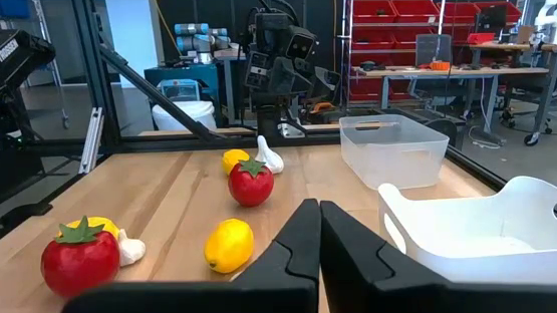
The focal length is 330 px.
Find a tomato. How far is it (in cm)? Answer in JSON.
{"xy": [250, 176], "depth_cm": 46.9}
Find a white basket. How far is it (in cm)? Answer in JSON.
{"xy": [495, 239], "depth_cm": 38.4}
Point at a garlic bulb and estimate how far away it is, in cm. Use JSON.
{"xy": [131, 246], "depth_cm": 37.0}
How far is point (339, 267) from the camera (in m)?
0.077
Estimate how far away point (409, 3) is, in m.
3.905
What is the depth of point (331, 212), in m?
0.094
